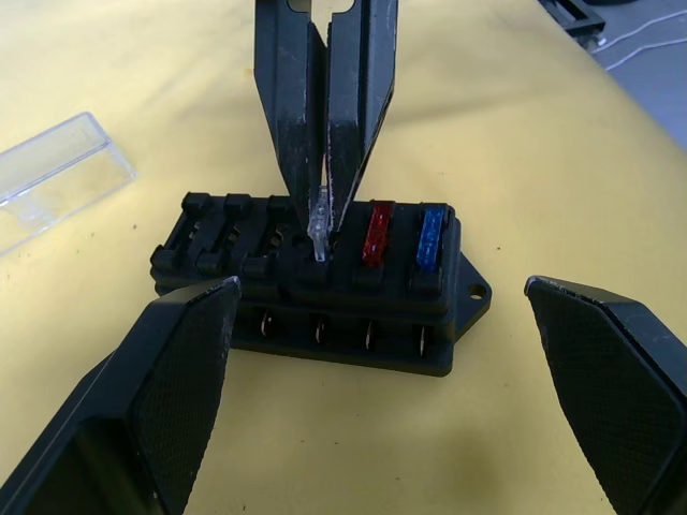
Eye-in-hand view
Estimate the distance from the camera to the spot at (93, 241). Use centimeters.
18 cm

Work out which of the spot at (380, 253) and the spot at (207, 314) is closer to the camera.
the spot at (207, 314)

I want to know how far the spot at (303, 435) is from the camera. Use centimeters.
12 cm

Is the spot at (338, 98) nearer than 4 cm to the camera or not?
no

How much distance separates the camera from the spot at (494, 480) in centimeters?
11 cm

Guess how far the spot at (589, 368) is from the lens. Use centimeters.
8 cm

